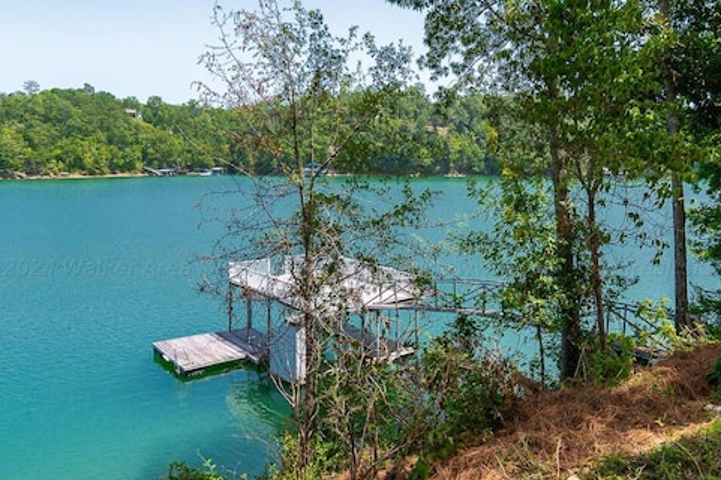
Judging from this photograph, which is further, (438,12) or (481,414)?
(438,12)

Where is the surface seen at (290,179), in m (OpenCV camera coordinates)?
(-0.72, -0.62, 6.06)

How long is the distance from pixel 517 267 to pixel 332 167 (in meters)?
3.17

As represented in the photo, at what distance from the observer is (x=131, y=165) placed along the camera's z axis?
7649 cm

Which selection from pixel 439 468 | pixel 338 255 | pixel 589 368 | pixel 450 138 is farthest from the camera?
pixel 450 138

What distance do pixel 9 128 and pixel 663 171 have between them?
86.8 m

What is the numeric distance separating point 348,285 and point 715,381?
161 inches

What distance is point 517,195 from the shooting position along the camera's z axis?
822 centimetres

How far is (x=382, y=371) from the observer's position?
5508mm

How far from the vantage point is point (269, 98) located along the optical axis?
6.05 metres

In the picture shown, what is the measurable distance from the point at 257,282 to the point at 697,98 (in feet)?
38.8

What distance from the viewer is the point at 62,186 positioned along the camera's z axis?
6638 cm

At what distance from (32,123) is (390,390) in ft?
282

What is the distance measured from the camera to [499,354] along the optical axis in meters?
6.05

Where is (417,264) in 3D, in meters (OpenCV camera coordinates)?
(0.76, 0.33, 7.72)

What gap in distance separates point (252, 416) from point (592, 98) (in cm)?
1196

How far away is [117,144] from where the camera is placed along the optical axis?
77.4m

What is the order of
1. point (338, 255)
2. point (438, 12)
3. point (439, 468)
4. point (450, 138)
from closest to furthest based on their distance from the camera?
point (439, 468)
point (338, 255)
point (438, 12)
point (450, 138)

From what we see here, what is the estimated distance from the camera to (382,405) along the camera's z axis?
6.21 meters

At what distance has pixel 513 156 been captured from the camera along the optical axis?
8577mm

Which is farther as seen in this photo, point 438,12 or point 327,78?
point 438,12

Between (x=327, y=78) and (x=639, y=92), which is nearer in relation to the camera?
(x=327, y=78)

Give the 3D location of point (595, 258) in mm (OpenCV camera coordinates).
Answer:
(3244, 262, 7958)
